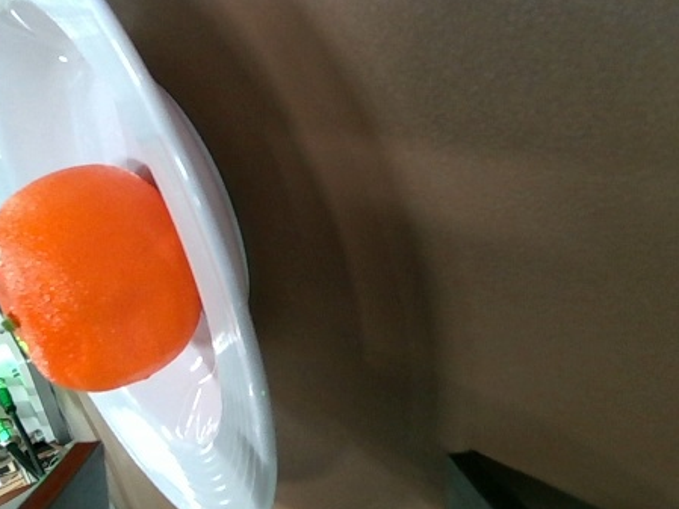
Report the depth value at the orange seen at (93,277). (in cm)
16.7 cm
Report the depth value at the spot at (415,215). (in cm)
12.0 cm
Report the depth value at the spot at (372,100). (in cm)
11.5 cm
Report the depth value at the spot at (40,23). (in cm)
17.7 cm
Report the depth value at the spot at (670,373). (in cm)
9.2 cm
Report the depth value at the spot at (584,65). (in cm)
8.3 cm
